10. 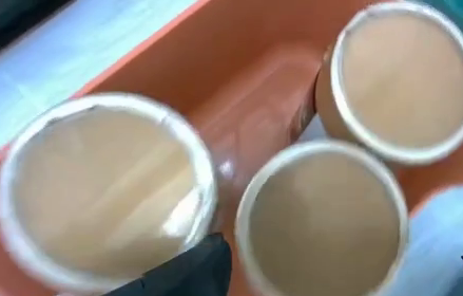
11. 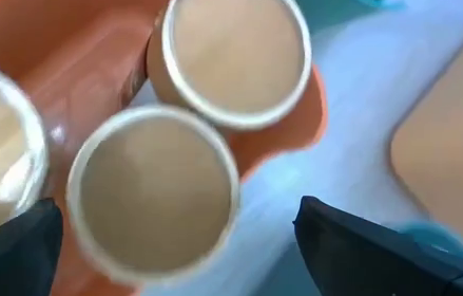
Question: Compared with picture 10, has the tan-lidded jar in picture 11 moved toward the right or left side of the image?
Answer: left

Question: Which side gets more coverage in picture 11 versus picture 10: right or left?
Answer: right

